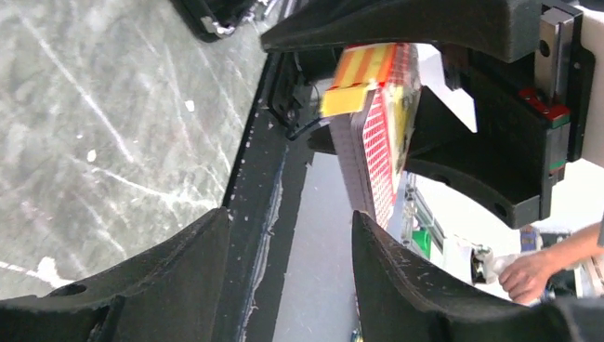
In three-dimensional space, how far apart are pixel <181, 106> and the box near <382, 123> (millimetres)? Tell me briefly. Roughly 255 mm.
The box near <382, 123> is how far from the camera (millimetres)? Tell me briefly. I'd say 144 mm.
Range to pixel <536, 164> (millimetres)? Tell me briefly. Close to 157 mm.
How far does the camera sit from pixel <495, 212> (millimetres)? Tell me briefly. Somewhere near 180 mm.
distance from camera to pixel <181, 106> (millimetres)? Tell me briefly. Maybe 356 mm.
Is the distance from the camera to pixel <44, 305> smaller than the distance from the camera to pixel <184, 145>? Yes.
